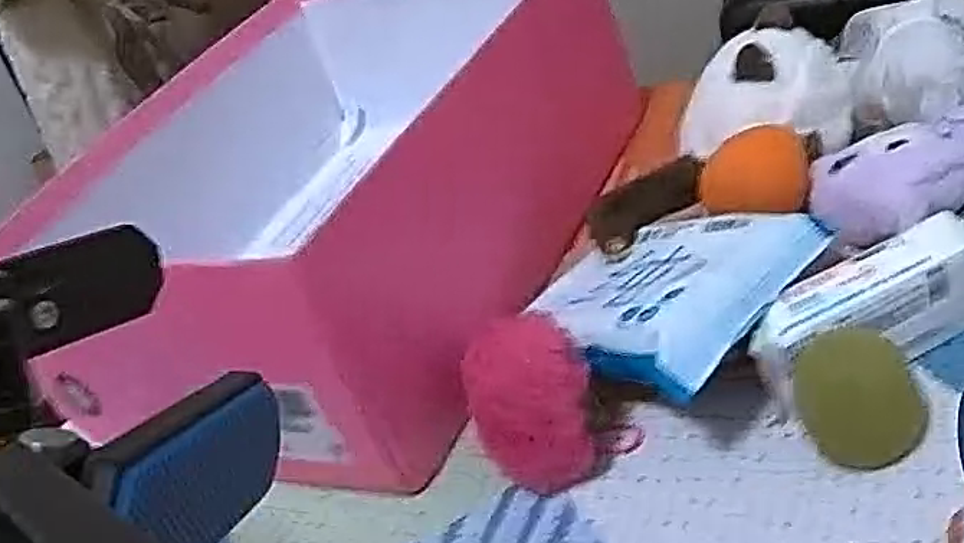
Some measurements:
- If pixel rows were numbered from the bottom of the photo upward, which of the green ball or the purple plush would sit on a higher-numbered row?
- The purple plush
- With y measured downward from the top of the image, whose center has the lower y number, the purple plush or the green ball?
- The purple plush
